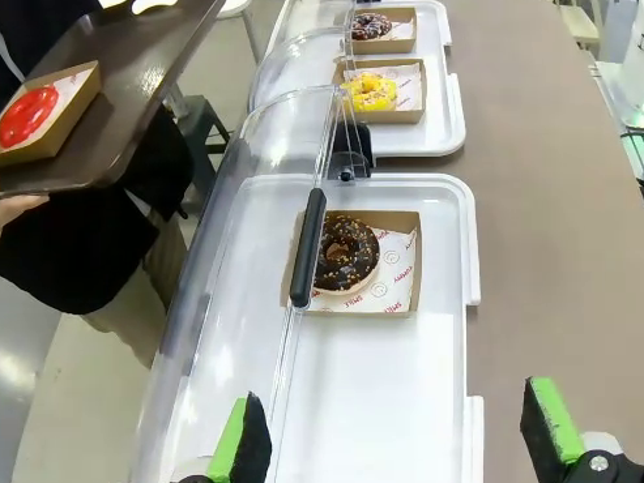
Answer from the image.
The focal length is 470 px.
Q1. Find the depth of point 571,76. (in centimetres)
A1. about 69.7 centimetres

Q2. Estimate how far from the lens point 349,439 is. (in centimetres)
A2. about 41.6 centimetres

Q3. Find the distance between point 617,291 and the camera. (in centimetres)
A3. about 46.2 centimetres

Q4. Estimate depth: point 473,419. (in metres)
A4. about 0.394 metres

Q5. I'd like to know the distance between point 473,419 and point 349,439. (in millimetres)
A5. about 117 millimetres

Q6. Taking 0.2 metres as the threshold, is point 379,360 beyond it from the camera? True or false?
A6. true

